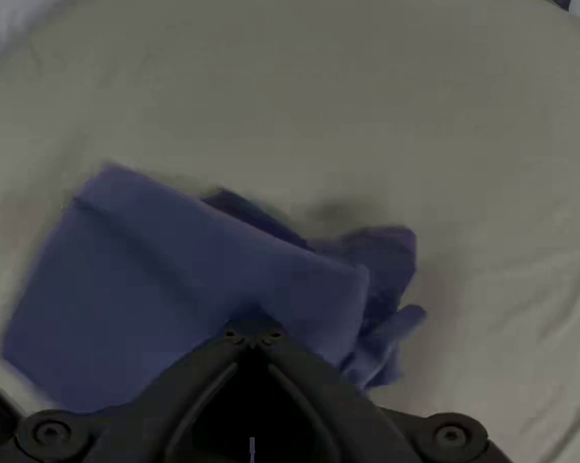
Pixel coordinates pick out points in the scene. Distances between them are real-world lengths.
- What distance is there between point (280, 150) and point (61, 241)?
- About 171mm apart.
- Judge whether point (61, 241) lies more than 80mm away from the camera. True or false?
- True
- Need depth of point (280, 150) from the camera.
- Its depth is about 220mm.
